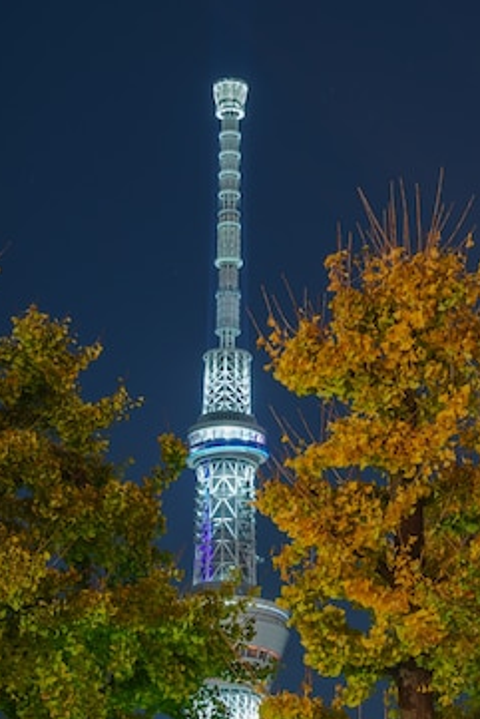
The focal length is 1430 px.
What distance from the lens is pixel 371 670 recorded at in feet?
52.2

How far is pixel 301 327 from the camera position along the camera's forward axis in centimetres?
1691

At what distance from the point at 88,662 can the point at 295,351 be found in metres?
4.39

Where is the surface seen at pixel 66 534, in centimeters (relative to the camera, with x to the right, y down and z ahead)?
(-213, 215, 1786)

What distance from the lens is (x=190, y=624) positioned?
59.3ft

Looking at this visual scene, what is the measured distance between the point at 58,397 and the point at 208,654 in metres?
3.81

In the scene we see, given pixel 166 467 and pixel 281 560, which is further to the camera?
pixel 166 467

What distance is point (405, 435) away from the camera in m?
16.2

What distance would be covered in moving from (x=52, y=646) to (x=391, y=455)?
4559 millimetres

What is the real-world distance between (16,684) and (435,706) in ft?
16.0

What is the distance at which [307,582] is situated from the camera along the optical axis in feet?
52.5

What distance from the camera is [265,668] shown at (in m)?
19.5

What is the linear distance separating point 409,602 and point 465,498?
4.77ft

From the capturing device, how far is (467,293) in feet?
55.3

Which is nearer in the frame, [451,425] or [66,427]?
[451,425]

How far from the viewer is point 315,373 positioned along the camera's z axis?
1665 centimetres

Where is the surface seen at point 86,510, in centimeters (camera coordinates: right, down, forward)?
(-190, 187, 1796)

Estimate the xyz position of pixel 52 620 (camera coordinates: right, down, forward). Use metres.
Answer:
(-2.15, 3.00, 16.76)

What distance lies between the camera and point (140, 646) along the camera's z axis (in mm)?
18217

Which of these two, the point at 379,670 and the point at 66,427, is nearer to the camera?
the point at 379,670

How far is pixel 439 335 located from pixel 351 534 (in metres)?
2.51
